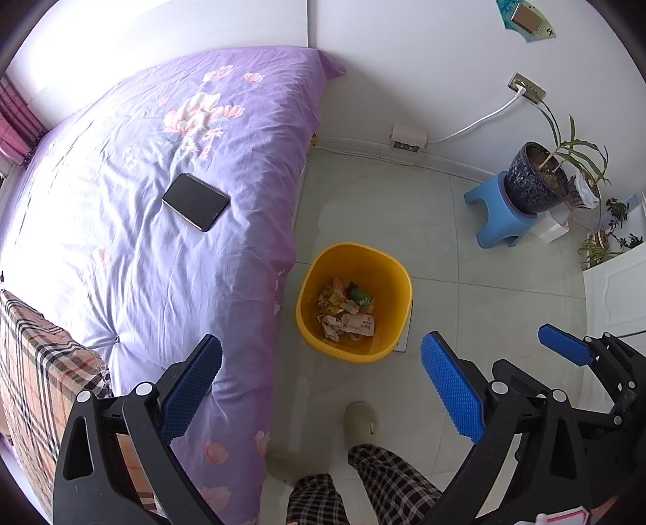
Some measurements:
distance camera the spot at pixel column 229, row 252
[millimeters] 364 mm
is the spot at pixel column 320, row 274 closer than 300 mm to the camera no
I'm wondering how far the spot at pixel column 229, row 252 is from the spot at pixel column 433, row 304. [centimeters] 73.2 cm
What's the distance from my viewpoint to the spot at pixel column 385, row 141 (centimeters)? 90.9 cm
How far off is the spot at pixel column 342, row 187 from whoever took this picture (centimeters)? 96.1 cm
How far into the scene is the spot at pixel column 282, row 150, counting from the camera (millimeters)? 444 mm
